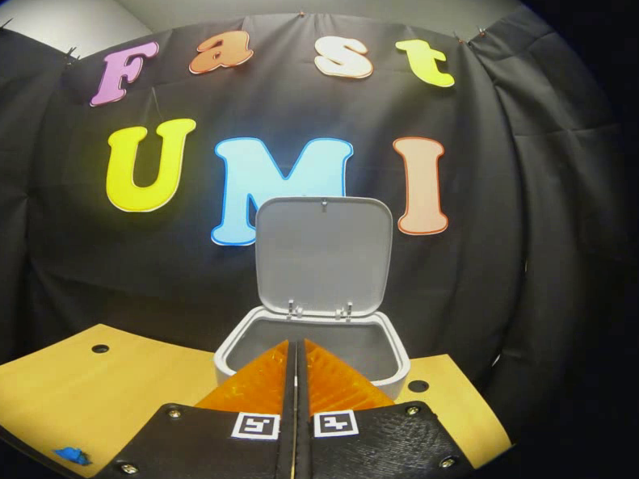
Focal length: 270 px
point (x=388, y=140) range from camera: 62 cm
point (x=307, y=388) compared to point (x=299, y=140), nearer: point (x=307, y=388)
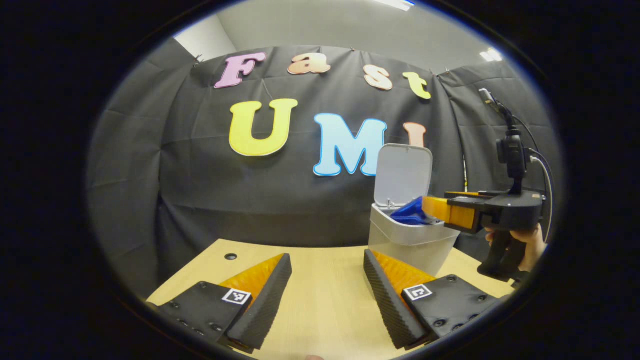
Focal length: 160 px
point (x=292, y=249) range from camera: 67 cm
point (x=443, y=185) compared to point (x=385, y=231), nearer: point (x=385, y=231)
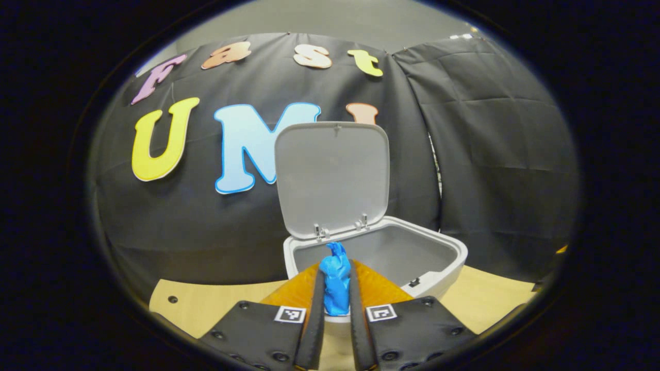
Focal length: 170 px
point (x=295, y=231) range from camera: 25 cm
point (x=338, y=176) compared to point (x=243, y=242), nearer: point (x=338, y=176)
